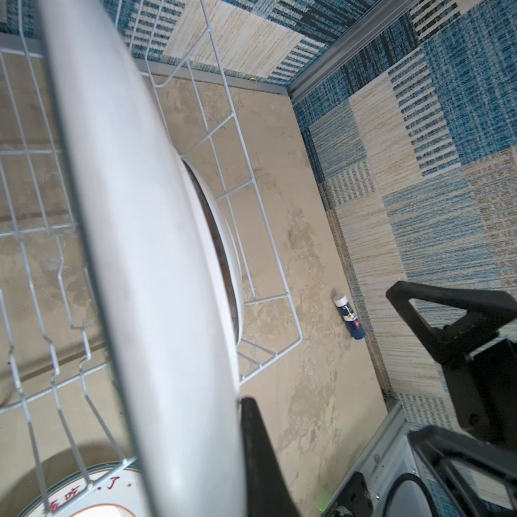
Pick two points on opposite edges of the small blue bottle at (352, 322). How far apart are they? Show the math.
Real size ~ 10.4 cm
Edge pixels: (338, 295), (361, 338)
Apparent size = sqrt((361 - 338)**2 + (338 - 295)**2) = 49 px
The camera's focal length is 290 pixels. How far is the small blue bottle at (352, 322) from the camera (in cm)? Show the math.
Depth = focal length * real size / apparent size = 290 * 10.4 / 49 = 61.6 cm
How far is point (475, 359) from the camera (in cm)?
21.2
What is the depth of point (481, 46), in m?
0.455
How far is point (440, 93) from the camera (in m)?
0.506
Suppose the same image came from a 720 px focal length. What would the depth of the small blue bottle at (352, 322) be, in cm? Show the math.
Depth = focal length * real size / apparent size = 720 * 10.4 / 49 = 152.8 cm
